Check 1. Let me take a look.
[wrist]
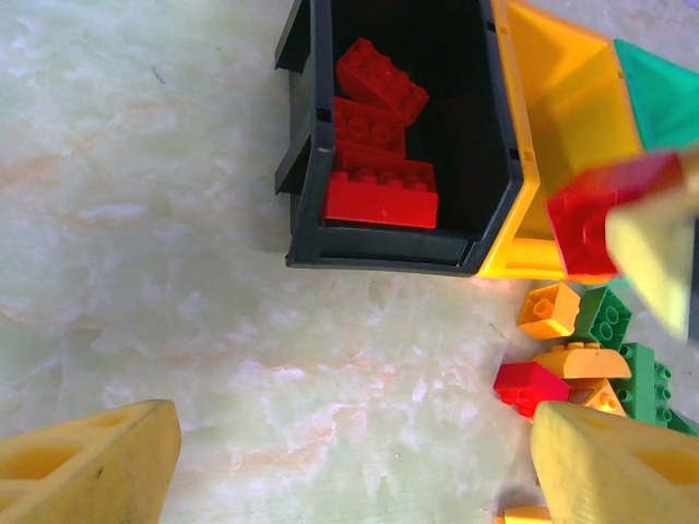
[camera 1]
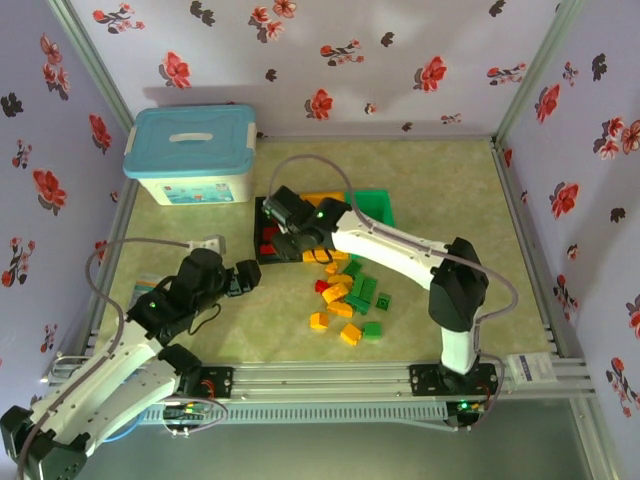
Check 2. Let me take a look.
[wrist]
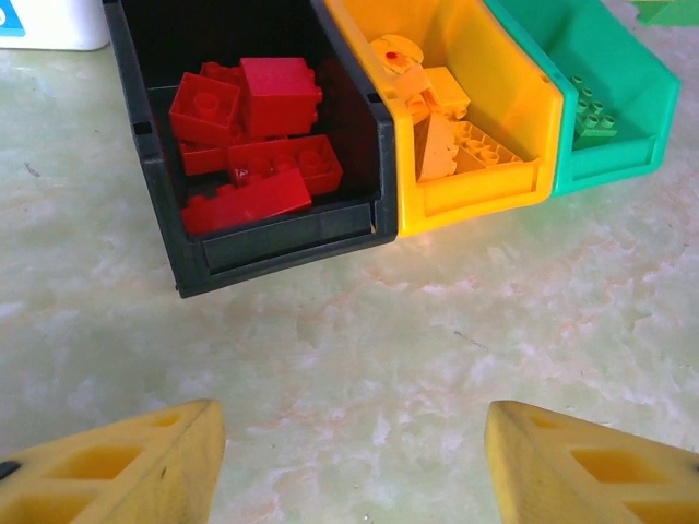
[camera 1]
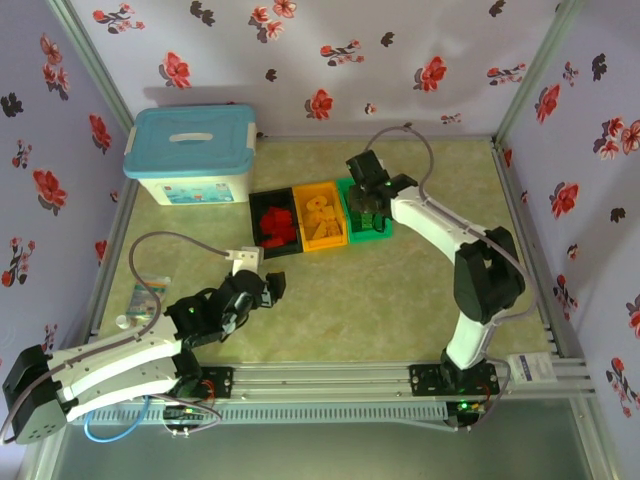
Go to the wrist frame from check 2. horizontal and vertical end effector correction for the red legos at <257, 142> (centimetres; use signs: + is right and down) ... -6.0, -1.0
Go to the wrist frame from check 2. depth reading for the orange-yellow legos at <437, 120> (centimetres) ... 29.3
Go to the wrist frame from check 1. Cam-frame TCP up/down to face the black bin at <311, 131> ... up
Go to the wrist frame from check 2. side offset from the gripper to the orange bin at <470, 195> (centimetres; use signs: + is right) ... 6.7
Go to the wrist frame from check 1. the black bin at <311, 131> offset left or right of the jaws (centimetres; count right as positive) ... -2.1
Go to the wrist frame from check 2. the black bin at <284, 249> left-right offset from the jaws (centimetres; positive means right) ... -3.5
